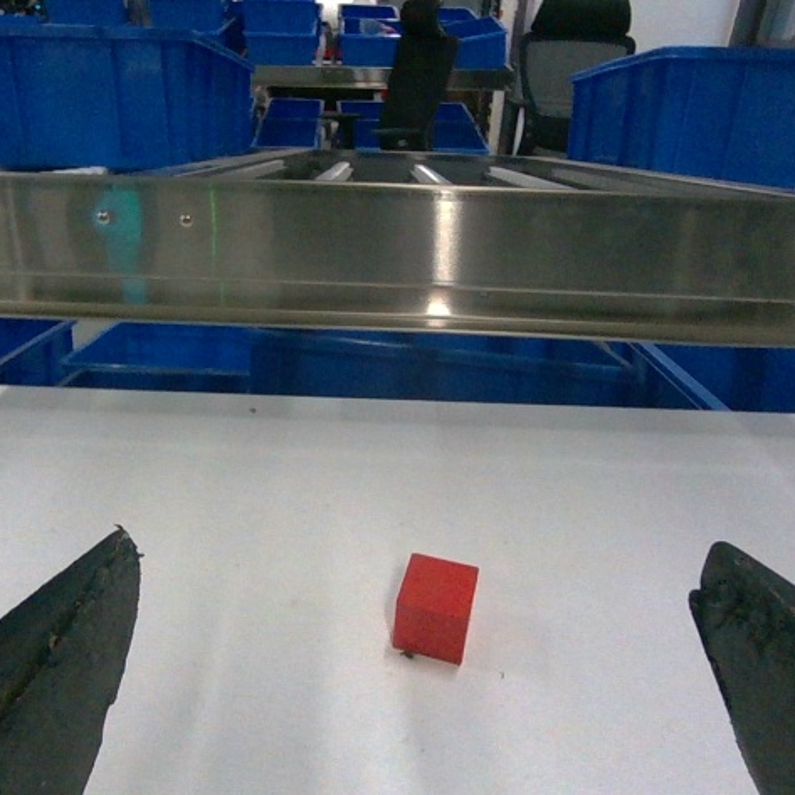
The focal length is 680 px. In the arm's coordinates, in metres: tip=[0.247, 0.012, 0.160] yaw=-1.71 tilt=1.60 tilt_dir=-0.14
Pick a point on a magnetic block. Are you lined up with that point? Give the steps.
Magnetic block: at (439, 609)
Spot straight below the gripper: below the image
Error right in the image ≈ 0.034 m
Error up in the image ≈ 0.157 m
Image right, in the arm's axes = (cos(yaw), sin(yaw)) = (cos(-1.71), sin(-1.71)) = (-0.139, -0.990)
Image up, in the arm's axes = (-sin(yaw), cos(yaw)) = (0.990, -0.139)
Move = error right × image right + error up × image up = 0.034 × (-0.139, -0.990) + 0.157 × (0.990, -0.139) = (0.151, -0.055) m
New position = tip + move = (0.247, 0.012) + (0.151, -0.055) = (0.398, -0.043) m
Distance to move = √(0.151² + (-0.055)²) = 0.161 m
Lined up (within 0.02 m)? 0.161 ≥ 0.02, so no
